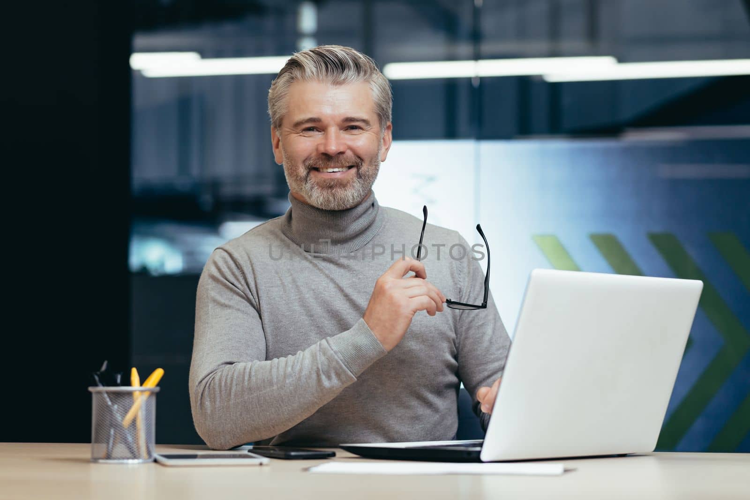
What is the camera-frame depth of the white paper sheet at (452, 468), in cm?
228.0
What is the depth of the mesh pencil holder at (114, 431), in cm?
236.5
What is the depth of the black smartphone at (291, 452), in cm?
241.1
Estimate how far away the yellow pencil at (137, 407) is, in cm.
236.7
